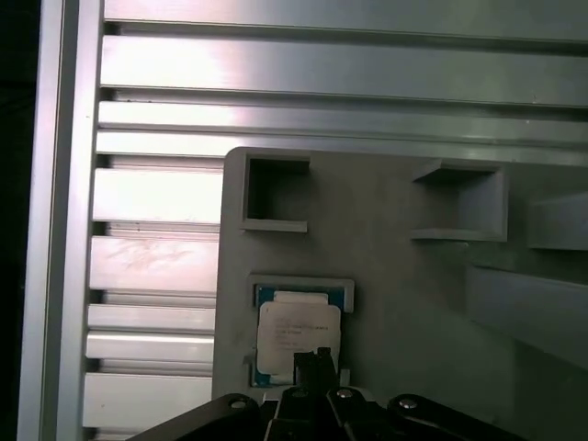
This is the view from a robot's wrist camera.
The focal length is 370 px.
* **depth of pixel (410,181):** 21 centimetres.
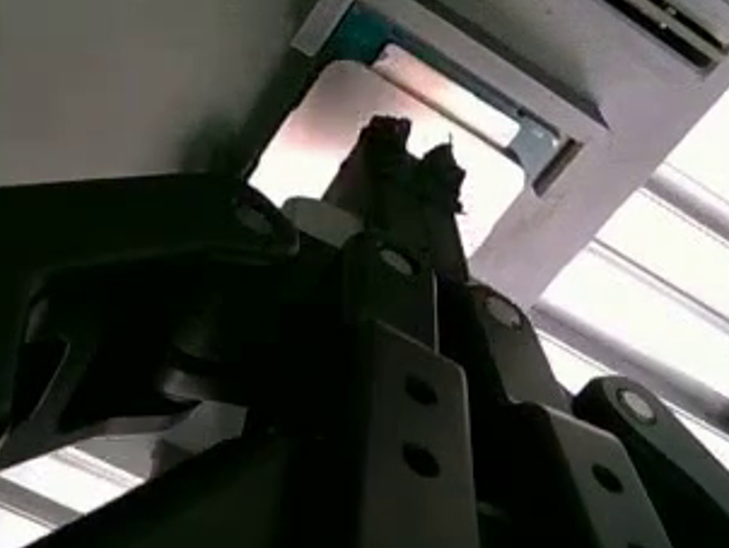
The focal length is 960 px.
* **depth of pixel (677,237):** 21 centimetres.
